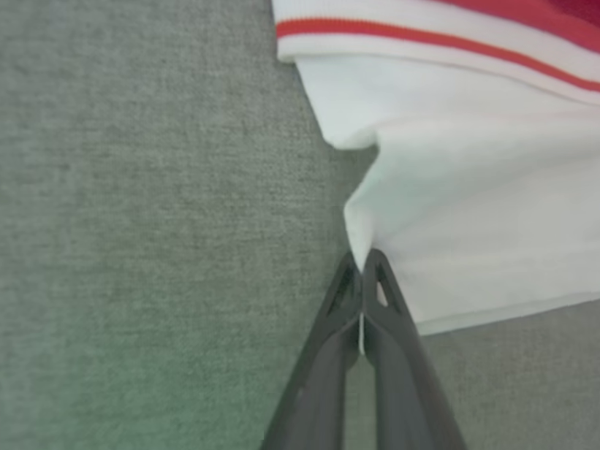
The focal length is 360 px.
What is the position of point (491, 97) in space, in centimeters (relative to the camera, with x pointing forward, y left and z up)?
(10.1, -5.7, 3.9)

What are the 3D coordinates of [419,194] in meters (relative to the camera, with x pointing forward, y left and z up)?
(0.093, -0.032, 0.008)

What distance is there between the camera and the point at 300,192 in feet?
0.313

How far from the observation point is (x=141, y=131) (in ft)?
0.303

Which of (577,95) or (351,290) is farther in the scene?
(577,95)

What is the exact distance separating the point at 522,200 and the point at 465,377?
0.188ft

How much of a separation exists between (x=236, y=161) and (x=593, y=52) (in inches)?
4.89

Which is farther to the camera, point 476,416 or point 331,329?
point 476,416

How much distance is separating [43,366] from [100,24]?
8.2 centimetres

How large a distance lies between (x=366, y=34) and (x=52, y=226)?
0.091m

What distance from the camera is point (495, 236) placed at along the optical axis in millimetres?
98

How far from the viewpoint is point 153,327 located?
0.089m

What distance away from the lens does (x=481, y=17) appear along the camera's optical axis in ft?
0.334

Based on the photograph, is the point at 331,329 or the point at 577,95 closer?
the point at 331,329

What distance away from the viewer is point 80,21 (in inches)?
3.69

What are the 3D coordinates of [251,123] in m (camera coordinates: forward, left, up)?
(0.096, 0.012, 0.026)

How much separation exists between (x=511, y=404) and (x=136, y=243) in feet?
0.391

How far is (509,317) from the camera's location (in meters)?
0.099

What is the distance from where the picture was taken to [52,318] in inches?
3.40

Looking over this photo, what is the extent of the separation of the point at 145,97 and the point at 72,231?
0.118 ft

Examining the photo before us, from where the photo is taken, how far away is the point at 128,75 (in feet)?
0.306
